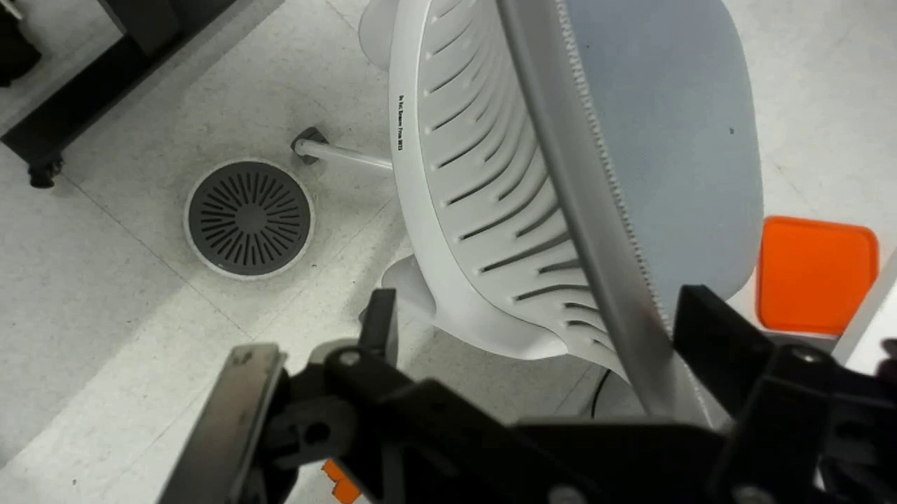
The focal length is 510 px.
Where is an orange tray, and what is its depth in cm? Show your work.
Location: (817, 270)
Edge pixels: (810, 332), (823, 222)
Size in the image = sqrt((823 - 810)^2 + (332 - 222)^2) = 111 px
Real size: about 30.6 cm
Distance = focal length * real size / size in the image = 510 * 30.6 / 111 = 140.6 cm
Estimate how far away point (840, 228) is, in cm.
143.7
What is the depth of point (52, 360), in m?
0.927
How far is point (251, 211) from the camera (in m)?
1.022
